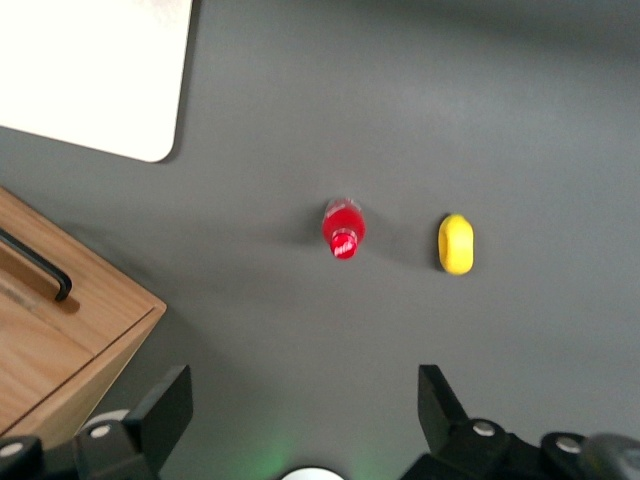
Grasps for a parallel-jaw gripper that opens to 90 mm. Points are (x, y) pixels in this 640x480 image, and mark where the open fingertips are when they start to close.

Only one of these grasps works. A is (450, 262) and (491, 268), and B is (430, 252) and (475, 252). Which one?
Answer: B

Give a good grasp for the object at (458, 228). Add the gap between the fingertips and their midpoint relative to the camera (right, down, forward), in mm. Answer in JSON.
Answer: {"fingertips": [[431, 245], [474, 238]], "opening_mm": 60, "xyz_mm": [182, 2, 547]}

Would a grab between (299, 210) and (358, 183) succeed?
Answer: No

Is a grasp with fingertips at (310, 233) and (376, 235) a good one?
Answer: Yes

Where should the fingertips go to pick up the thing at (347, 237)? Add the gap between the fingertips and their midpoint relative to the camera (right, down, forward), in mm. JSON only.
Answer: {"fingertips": [[317, 231], [370, 239]], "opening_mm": 58, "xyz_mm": [20, -6, 414]}

